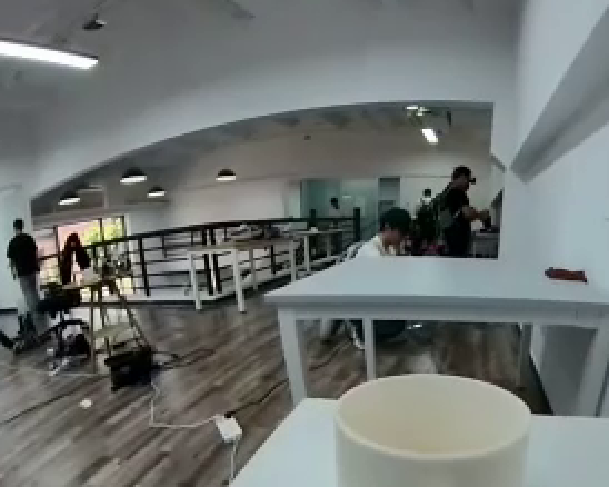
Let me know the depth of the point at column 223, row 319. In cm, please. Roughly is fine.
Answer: Its depth is about 380 centimetres.
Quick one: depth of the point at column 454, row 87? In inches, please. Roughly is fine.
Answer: Looks like 118 inches.
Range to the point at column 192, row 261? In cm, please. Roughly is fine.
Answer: Roughly 452 centimetres from the viewpoint.
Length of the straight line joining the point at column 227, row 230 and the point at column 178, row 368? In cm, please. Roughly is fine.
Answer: Around 251 centimetres.
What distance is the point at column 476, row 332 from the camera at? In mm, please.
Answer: The camera is 2377 millimetres from the point at column 476, row 332.
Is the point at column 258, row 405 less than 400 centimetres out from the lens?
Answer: Yep
